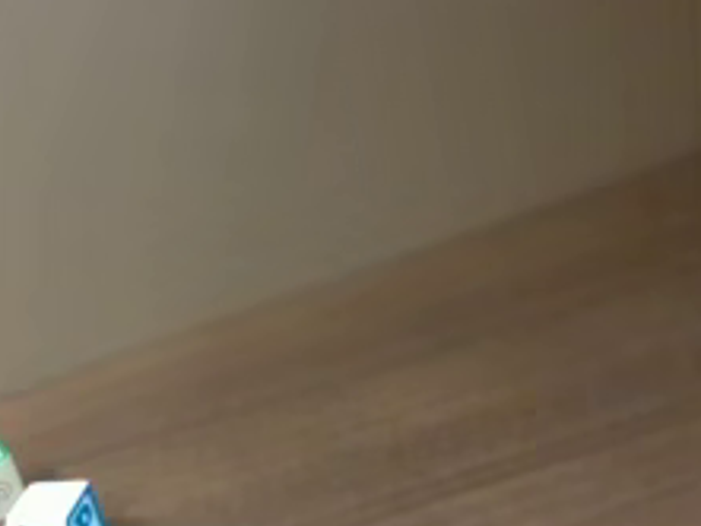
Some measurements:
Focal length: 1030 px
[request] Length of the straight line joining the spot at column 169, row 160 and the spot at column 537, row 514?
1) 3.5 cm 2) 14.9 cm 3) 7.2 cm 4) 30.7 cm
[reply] 4
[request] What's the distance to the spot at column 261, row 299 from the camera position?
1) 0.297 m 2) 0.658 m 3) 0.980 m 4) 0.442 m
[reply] 2
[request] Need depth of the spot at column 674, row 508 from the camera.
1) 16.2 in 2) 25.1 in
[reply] 1
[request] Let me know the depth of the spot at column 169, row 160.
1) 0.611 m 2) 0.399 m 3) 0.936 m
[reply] 1
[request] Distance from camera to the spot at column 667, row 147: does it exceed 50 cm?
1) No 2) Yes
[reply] 2
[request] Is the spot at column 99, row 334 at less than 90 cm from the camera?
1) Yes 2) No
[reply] 1
